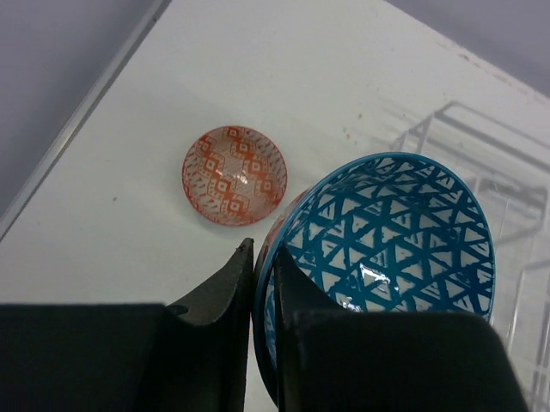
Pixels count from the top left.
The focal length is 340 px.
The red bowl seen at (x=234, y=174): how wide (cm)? 11.7 cm
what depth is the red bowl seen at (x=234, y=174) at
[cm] 42.5 cm
